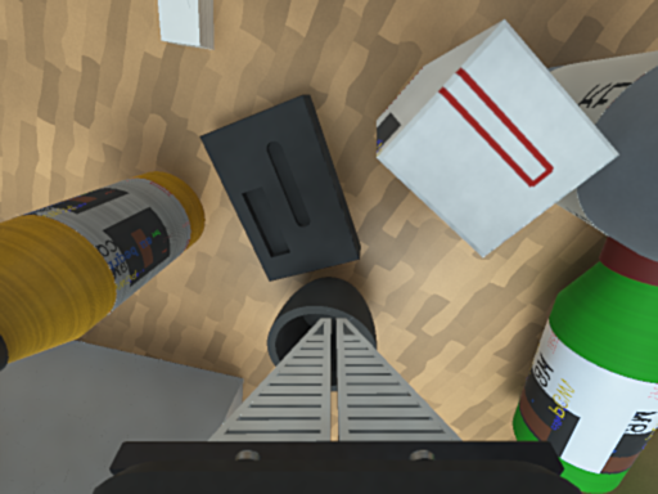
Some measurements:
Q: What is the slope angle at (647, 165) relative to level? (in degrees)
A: 69
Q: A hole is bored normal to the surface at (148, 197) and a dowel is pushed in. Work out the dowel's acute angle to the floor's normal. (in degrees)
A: 90
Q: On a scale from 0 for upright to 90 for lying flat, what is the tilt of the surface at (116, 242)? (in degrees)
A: 0
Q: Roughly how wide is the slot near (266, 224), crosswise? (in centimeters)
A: 1.0
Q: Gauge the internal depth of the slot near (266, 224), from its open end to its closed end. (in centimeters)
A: 0.4
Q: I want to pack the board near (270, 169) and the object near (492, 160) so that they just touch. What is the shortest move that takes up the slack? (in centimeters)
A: 2.3
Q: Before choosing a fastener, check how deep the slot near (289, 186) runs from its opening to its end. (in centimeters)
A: 0.3
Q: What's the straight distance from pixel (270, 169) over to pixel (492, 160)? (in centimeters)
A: 9.8
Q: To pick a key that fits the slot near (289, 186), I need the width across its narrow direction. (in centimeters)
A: 0.7
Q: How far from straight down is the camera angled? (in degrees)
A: 27
